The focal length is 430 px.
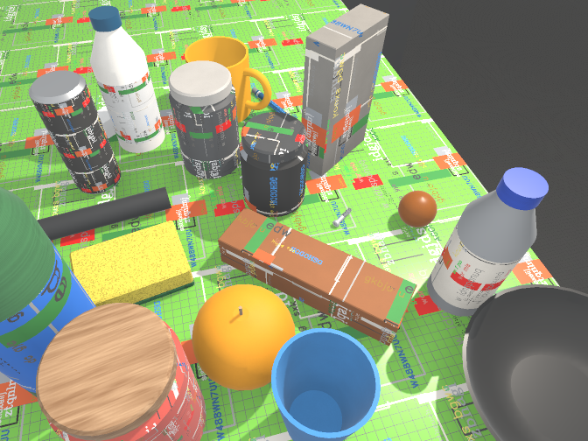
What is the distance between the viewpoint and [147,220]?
1.561 feet

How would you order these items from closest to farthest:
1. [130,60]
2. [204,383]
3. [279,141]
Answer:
1. [204,383]
2. [279,141]
3. [130,60]

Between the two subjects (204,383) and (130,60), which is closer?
(204,383)

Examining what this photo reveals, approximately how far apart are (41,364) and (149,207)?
9.57 inches

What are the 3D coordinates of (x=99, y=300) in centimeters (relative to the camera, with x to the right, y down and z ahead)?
(-17.5, 7.2, 37.9)

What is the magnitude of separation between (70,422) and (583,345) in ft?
1.340

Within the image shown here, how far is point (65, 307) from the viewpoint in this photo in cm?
27.5

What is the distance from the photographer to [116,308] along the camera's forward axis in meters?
0.266

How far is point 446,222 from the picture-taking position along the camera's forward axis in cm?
48.8

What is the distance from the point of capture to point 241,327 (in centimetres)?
31.8

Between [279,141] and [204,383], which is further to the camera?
[279,141]

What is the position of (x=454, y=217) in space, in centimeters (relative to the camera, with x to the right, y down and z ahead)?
(17.9, -0.3, 49.3)

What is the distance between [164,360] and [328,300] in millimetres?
178

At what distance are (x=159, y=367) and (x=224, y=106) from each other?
0.285 meters

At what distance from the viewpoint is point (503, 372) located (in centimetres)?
37.9

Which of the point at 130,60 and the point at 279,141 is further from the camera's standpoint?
the point at 130,60

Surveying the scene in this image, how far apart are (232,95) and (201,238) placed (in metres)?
0.155

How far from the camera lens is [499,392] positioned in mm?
368

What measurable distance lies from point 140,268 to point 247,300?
130mm

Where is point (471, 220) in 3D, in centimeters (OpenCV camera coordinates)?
(13.7, 0.0, 34.4)

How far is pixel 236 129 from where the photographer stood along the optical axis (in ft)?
1.604

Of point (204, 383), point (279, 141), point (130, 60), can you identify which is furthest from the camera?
point (130, 60)

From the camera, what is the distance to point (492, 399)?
359 mm
